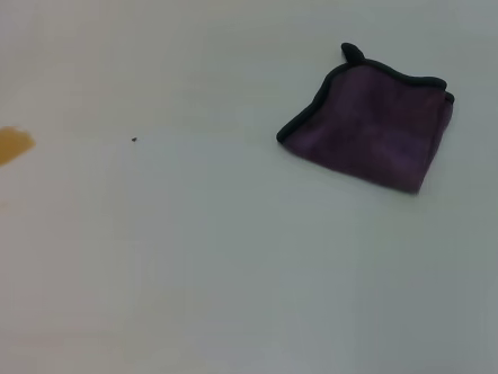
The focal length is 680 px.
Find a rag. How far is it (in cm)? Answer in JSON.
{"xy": [373, 132], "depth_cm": 58.0}
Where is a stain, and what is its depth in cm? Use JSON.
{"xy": [9, 143], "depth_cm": 57.7}
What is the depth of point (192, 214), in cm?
54.7
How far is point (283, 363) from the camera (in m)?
0.485
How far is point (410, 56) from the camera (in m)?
0.648
